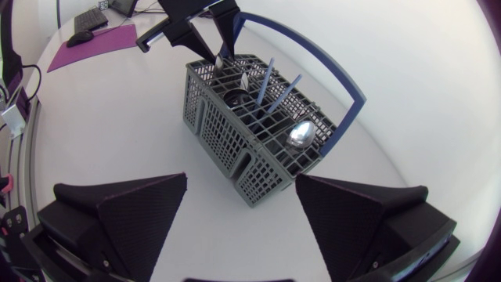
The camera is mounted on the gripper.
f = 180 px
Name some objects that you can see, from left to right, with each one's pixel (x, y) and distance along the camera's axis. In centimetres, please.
- silver metal spoon: [219, 62]; 23.7 cm
- gray plastic cutlery basket: [246, 142]; 20.6 cm
- silver metal spoon: [303, 135]; 18.3 cm

